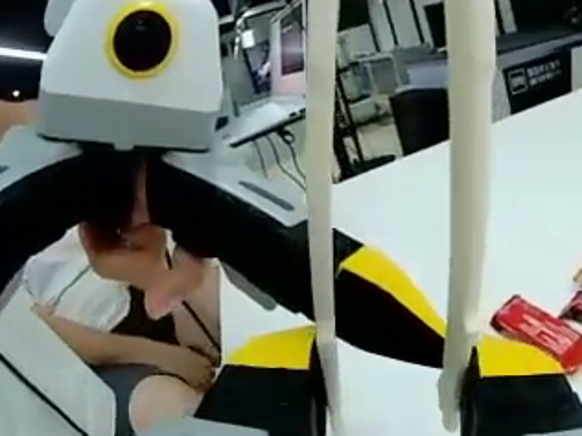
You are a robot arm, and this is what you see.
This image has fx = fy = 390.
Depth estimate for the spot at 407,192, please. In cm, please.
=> 55.3 cm
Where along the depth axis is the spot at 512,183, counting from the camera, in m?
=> 0.452 m
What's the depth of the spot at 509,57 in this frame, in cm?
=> 182.0 cm
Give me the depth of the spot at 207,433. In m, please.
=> 0.063 m
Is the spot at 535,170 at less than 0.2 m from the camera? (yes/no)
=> no
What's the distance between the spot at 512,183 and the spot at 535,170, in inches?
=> 1.9 in
